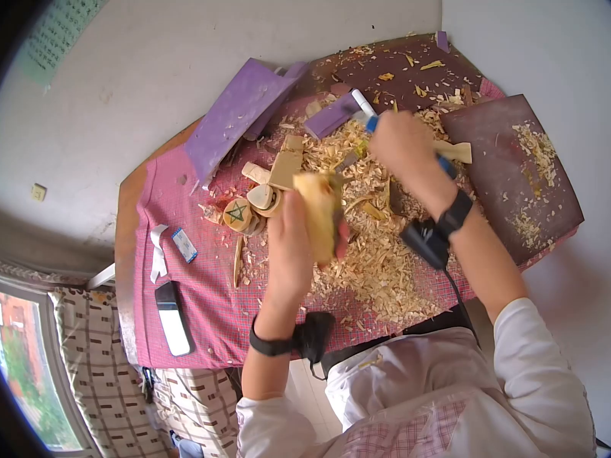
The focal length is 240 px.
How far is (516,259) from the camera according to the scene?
0.242 m

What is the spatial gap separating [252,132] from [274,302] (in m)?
0.313

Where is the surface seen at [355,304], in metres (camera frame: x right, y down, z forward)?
(0.068, 0.104, 0.308)

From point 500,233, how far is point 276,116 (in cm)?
45.6

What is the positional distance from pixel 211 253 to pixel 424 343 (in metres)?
0.438

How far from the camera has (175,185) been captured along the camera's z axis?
1.638 feet

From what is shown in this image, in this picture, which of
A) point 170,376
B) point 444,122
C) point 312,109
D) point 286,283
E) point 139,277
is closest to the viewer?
point 286,283

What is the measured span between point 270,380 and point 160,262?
0.354 meters

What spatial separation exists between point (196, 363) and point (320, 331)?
0.956 feet

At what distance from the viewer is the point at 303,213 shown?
21.7cm

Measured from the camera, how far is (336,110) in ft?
1.201

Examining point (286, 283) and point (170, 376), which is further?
point (170, 376)

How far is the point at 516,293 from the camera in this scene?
196mm

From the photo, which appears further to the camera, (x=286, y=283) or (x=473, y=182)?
(x=473, y=182)

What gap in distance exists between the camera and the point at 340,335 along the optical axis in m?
0.305

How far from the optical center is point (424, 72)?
35.4cm

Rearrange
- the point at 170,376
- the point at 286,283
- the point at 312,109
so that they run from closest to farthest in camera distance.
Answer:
1. the point at 286,283
2. the point at 312,109
3. the point at 170,376

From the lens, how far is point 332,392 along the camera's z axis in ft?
1.393

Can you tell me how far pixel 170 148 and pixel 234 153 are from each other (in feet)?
0.945

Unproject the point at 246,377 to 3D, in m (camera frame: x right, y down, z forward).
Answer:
(-0.086, 0.200, 0.266)

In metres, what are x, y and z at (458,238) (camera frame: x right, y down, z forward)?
(0.170, 0.011, 0.224)

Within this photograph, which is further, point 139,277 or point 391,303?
point 139,277

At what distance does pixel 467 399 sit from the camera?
0.167 m
